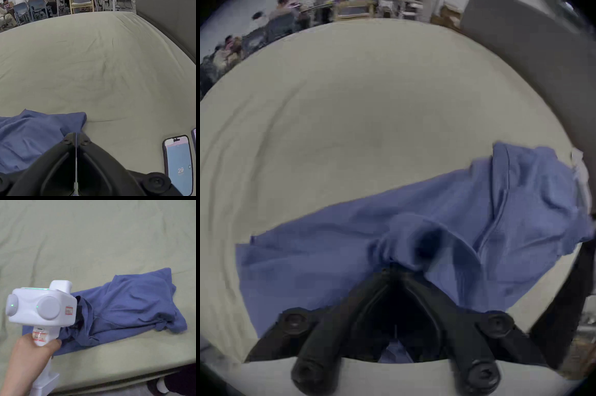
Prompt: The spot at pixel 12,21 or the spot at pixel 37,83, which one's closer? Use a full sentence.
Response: Of the two, the spot at pixel 37,83 and the spot at pixel 12,21, the one nearest the camera is the spot at pixel 37,83.

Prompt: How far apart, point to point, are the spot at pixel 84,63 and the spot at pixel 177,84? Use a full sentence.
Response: Between the spot at pixel 84,63 and the spot at pixel 177,84, the distance is 14.1 inches.

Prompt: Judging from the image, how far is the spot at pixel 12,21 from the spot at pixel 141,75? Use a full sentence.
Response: The real-world distance between the spot at pixel 12,21 and the spot at pixel 141,75 is approximately 173.0 inches.

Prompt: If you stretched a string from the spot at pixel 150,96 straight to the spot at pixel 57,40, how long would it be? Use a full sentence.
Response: The segment joining the spot at pixel 150,96 and the spot at pixel 57,40 has a length of 21.9 inches.

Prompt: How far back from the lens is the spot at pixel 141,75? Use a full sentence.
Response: The camera sees the spot at pixel 141,75 at a depth of 15.3 inches.

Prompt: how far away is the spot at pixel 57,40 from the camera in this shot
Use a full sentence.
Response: From the viewpoint of this photo, the spot at pixel 57,40 is 22.8 inches away.

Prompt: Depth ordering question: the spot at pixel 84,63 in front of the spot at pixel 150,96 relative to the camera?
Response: No.

